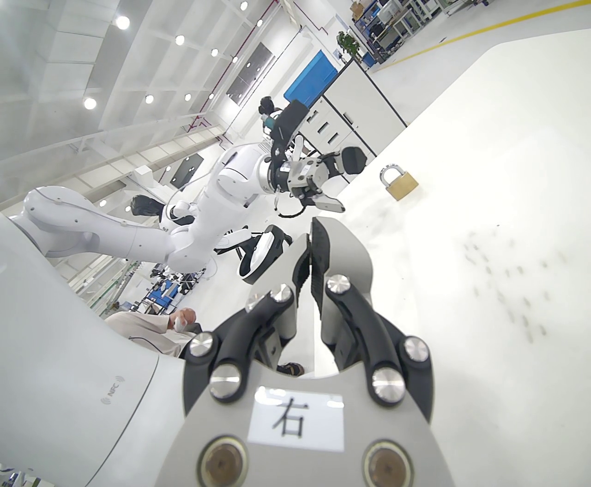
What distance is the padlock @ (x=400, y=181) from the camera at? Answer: Approximately 367 millimeters
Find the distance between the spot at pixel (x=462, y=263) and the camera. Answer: Approximately 218 millimeters
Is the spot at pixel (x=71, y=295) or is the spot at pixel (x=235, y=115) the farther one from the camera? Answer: The spot at pixel (x=235, y=115)
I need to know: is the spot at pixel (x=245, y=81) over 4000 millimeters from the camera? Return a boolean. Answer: True
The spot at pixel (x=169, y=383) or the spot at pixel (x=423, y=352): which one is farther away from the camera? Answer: The spot at pixel (x=169, y=383)
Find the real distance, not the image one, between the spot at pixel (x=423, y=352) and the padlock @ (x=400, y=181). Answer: Approximately 351 millimeters
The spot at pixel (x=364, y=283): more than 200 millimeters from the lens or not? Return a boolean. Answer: False
